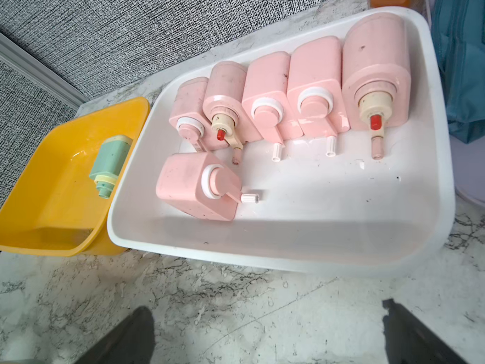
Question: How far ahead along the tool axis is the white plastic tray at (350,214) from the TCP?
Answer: Estimated 142 mm.

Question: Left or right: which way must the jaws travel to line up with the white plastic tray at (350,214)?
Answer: Confirmed: right.

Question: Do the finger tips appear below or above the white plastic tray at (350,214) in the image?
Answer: The finger tips appear below the white plastic tray at (350,214) in the image.

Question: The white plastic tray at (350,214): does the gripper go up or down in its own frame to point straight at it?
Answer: Go down.

